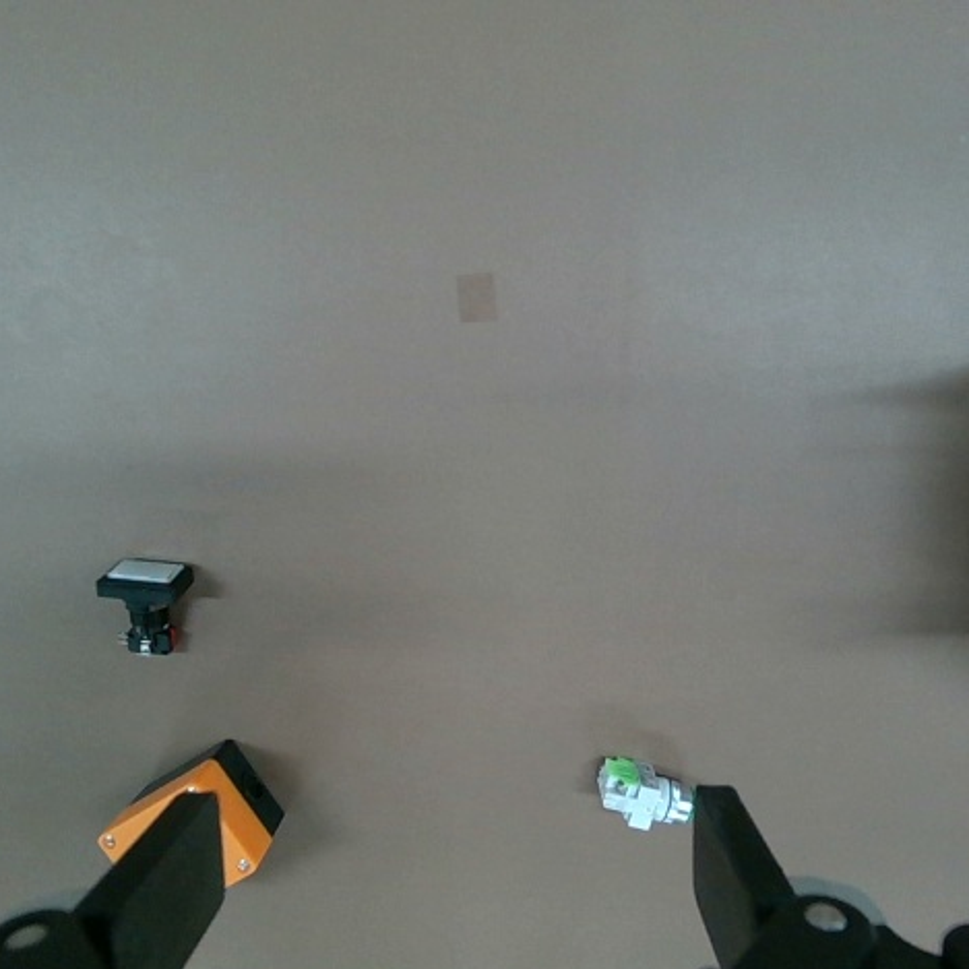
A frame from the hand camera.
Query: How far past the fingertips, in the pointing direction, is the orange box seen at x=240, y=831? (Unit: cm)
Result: 33.0
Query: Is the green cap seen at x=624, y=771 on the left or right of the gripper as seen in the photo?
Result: right
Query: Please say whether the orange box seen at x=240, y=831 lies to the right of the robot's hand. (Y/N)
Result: N
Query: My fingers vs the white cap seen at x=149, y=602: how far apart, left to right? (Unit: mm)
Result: left by 221
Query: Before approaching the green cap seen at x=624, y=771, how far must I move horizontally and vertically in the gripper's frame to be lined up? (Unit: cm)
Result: right by 8.5 and down by 14.9
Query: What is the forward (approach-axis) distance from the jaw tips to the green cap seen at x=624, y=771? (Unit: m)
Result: 0.361
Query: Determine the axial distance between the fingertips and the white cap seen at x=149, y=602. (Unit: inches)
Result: 13.4
